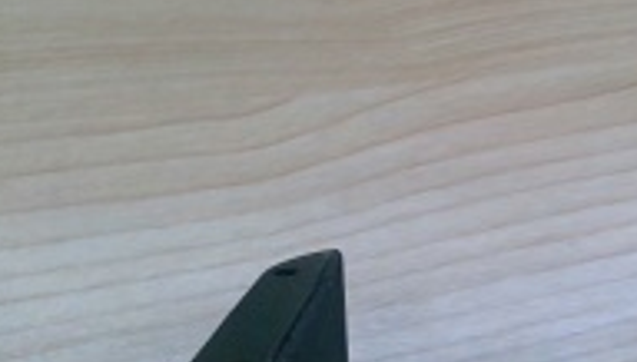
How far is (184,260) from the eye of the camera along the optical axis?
0.15 metres

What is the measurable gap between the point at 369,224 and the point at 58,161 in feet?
0.22

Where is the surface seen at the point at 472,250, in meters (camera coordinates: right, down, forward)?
(0.032, 0.014, 0.148)

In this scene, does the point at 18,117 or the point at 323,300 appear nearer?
the point at 323,300

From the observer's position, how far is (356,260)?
0.485 ft

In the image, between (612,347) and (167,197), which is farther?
(167,197)

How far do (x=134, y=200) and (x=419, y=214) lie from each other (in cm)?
5.9

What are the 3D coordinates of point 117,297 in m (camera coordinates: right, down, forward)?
(-0.037, 0.022, 0.145)

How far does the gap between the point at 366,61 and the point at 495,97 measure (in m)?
0.03

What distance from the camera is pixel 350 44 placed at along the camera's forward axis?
18.5 centimetres

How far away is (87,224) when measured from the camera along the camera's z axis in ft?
0.51

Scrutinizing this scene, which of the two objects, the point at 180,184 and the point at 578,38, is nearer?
the point at 180,184

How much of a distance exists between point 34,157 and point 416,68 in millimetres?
86

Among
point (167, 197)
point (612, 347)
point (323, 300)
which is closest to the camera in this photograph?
point (323, 300)

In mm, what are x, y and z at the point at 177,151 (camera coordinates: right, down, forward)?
(-29, -6, 166)

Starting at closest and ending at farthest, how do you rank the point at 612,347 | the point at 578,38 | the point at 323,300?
the point at 323,300, the point at 612,347, the point at 578,38

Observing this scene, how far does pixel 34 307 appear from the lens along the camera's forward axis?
14.5 centimetres

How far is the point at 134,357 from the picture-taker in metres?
0.14

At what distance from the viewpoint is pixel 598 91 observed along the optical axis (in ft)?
0.57

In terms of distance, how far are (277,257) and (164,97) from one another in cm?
4.9

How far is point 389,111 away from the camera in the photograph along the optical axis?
0.563 ft

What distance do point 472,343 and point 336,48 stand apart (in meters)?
0.08

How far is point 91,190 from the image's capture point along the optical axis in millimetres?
160
